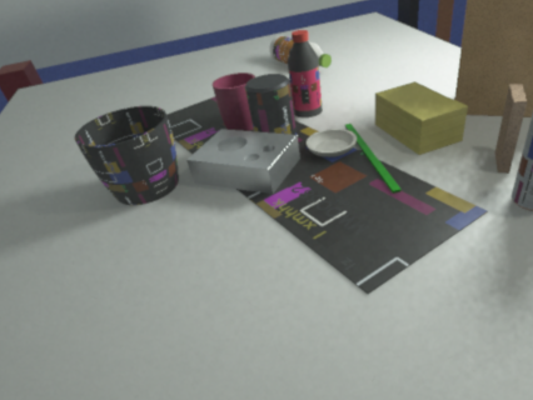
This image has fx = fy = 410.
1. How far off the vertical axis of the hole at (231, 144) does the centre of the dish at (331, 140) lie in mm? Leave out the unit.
162
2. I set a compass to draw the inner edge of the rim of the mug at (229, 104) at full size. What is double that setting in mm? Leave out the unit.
72
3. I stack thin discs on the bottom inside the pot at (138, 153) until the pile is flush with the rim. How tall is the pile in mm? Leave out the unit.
102
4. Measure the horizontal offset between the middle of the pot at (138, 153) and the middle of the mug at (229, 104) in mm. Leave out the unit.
241
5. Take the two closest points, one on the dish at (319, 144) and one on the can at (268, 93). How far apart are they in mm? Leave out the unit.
28
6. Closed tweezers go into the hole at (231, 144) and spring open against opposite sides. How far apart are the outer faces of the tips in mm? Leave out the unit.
50
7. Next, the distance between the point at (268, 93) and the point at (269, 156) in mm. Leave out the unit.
110
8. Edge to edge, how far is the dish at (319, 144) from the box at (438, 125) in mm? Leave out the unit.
63
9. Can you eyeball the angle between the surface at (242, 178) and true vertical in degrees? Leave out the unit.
0
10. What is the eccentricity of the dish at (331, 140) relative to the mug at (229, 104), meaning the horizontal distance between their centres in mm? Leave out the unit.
217
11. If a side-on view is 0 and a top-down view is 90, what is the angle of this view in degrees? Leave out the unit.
34
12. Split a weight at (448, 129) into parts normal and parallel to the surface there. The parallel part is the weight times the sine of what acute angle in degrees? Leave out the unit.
90
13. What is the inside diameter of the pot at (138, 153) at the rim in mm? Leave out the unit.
129
